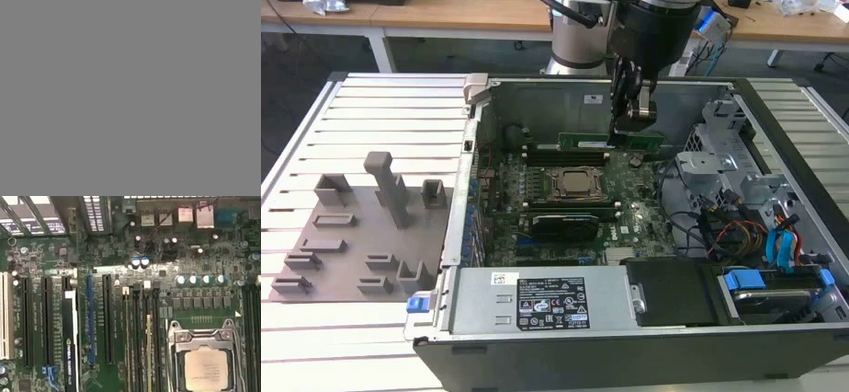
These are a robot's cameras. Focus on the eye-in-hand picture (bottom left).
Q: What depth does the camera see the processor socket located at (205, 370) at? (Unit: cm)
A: 30.9 centimetres
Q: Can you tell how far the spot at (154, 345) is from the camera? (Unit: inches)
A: 12.4 inches
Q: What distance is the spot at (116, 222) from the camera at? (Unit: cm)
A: 33.3 centimetres
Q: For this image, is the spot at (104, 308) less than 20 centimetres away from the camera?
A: No
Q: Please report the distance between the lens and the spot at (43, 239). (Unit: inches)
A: 13.1 inches
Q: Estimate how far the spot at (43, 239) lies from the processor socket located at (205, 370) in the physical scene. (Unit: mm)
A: 213 millimetres
